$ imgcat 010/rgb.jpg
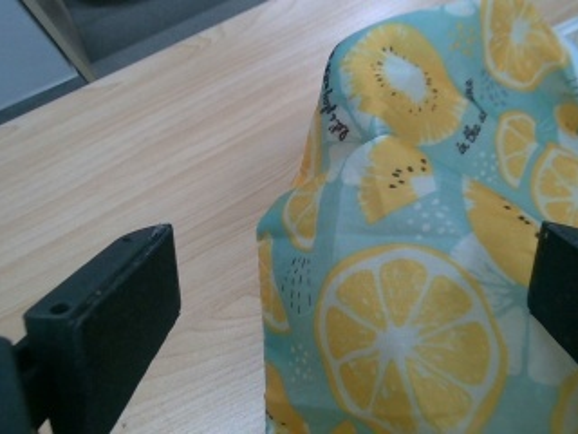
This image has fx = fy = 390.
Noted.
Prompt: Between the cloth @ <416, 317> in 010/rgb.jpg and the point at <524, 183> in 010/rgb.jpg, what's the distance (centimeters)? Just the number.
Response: 7.1

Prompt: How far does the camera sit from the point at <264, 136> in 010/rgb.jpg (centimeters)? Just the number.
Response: 27.0

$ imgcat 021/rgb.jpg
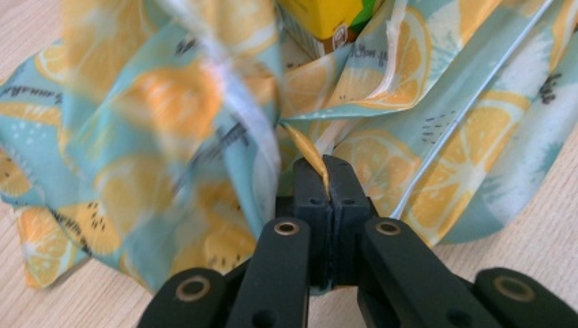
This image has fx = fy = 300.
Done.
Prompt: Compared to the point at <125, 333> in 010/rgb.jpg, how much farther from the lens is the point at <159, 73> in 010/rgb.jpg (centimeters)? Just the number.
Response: 25.0

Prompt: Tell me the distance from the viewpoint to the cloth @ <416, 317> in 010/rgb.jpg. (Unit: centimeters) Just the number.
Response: 9.5

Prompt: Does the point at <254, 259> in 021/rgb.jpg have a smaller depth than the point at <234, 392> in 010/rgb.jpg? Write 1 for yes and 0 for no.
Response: 1

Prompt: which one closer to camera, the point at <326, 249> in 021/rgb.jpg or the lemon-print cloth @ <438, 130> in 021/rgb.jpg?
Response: point at <326, 249> in 021/rgb.jpg

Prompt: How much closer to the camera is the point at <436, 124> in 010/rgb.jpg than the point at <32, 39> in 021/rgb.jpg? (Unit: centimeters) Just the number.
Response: 6.5

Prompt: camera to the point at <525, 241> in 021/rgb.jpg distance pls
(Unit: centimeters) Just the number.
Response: 11.3

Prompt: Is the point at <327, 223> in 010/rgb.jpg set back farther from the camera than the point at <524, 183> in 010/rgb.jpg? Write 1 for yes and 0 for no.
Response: 0

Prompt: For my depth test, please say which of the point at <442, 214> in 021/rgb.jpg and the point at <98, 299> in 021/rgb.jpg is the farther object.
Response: point at <98, 299> in 021/rgb.jpg

